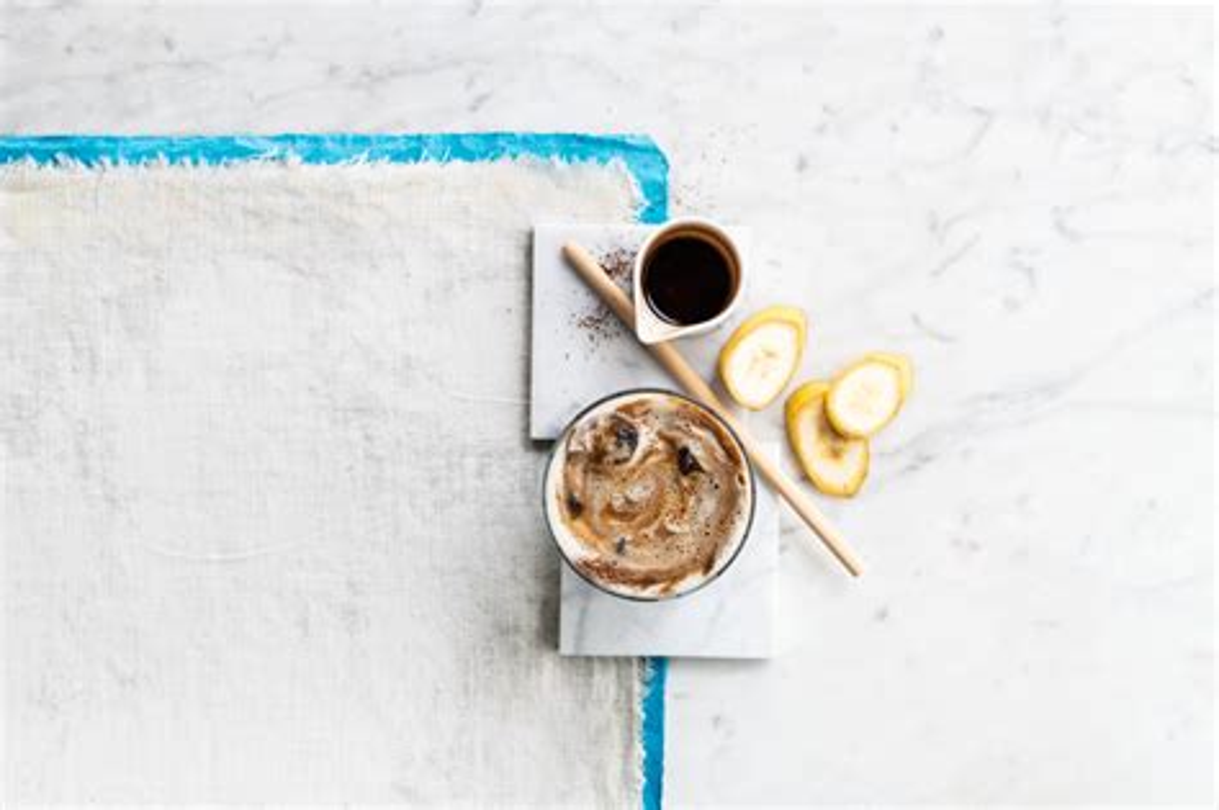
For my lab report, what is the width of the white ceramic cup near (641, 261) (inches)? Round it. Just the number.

2

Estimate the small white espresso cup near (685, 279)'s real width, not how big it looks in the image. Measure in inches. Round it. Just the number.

2

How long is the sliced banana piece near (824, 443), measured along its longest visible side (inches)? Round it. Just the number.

2

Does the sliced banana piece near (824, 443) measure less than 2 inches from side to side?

Yes.

